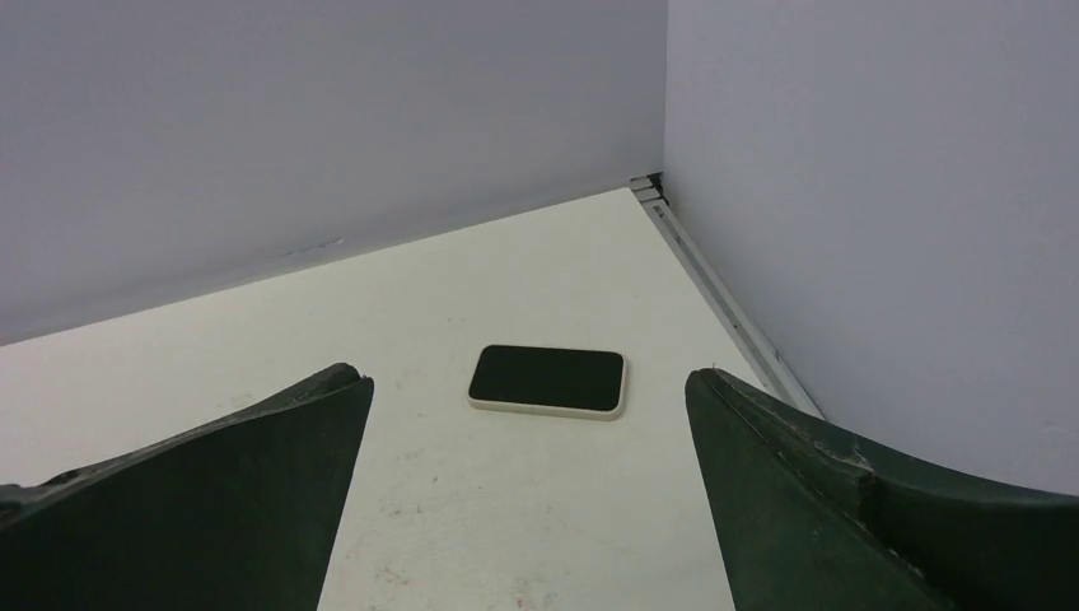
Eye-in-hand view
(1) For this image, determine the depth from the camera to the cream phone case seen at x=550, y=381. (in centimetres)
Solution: Around 53.5 centimetres.
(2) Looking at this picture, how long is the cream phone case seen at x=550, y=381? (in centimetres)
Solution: Estimated 14.8 centimetres.
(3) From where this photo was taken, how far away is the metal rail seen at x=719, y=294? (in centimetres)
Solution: The metal rail seen at x=719, y=294 sits about 61.3 centimetres away.
